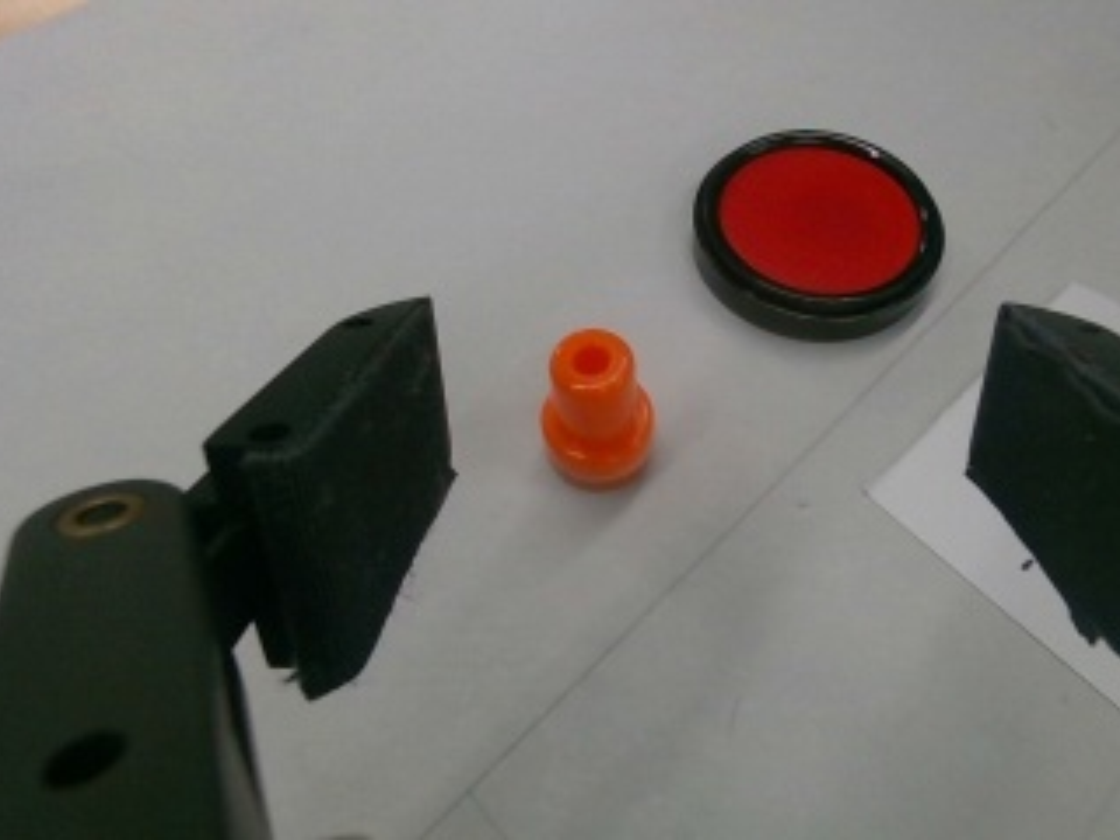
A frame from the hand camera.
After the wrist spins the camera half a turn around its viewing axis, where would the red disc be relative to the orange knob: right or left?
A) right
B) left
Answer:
B)
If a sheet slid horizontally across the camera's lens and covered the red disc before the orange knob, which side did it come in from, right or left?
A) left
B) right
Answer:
B)
